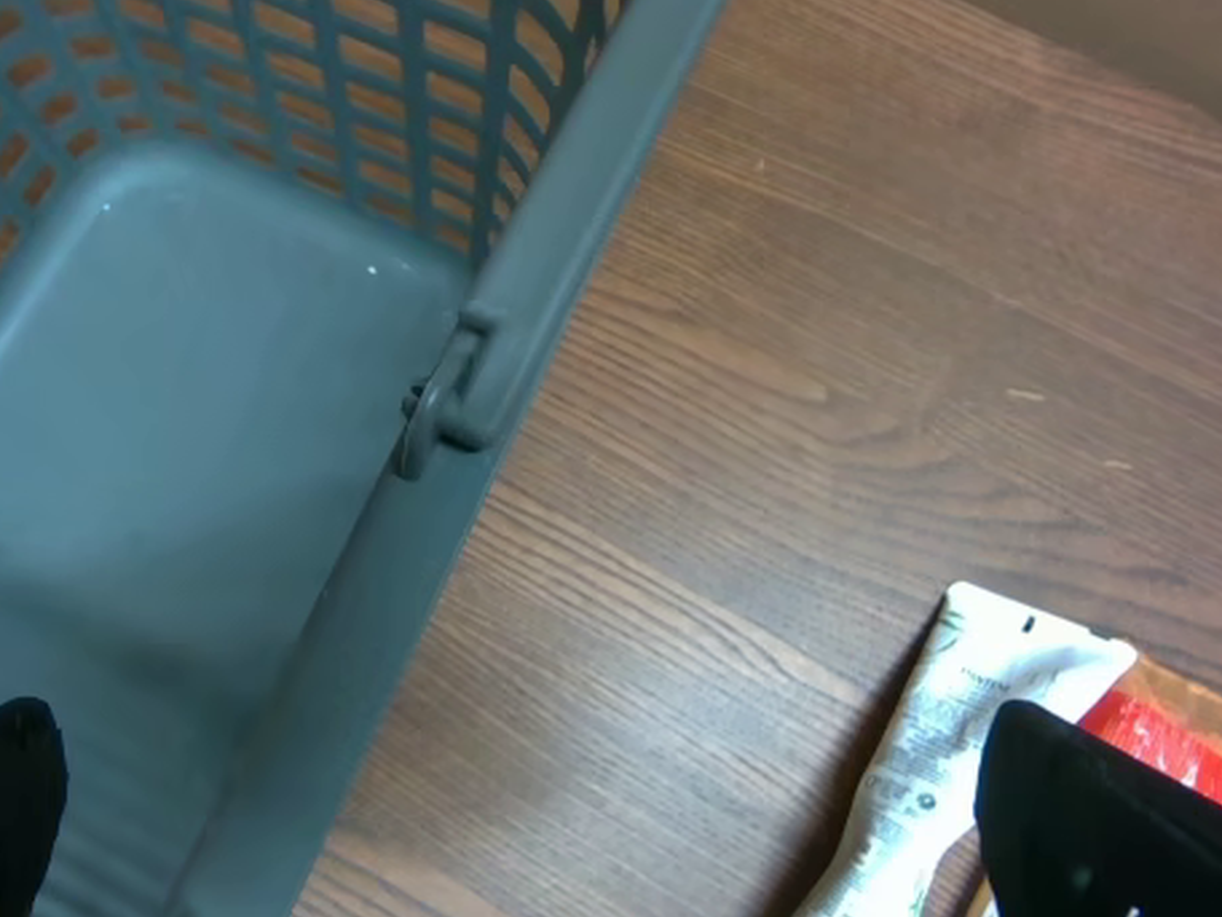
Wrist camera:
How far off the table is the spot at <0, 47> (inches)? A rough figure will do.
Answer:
About 5 in
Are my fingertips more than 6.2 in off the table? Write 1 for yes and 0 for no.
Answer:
1
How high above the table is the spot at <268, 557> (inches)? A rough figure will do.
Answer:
About 1 in
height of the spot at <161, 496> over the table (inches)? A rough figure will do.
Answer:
About 1 in
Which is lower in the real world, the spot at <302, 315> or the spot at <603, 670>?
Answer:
The spot at <603, 670>
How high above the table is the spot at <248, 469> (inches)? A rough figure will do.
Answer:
About 1 in
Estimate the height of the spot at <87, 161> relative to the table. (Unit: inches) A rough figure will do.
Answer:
About 2 in
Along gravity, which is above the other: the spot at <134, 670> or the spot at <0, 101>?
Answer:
The spot at <0, 101>
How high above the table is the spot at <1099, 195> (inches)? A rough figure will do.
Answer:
About 0 in
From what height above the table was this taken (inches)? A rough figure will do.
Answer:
About 16 in
